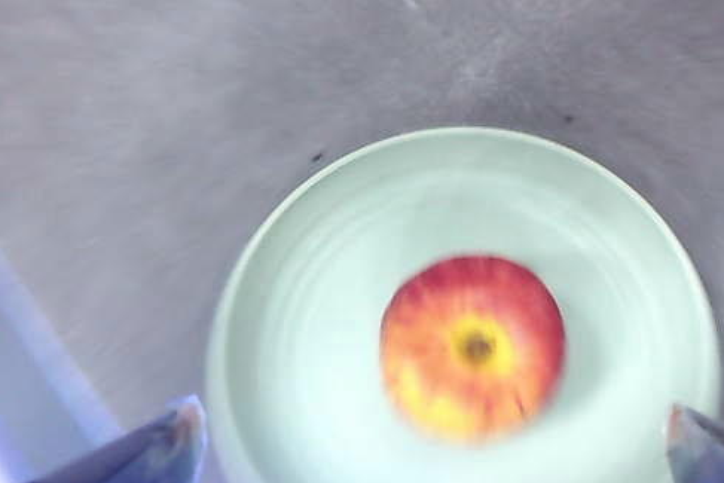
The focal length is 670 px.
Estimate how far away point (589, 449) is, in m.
0.273
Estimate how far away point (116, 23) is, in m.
0.350
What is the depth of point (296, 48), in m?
0.339
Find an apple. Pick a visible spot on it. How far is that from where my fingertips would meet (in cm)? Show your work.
Where the fingertips would meet: pixel (437, 423), depth ≈ 13.4 cm
Apple: pixel (472, 329), depth ≈ 22.2 cm
Ahead = object depth − fingertip depth = 22.2 − 13.4 = 8.8 cm
Right of the fingertips ≈ 1.1 cm
Down from the fingertips ≈ -1.4 cm
Total distance = √(ahead² + right² + down²) = √(8.8² + 1.1² + (-1.4)²) = 9.0 cm
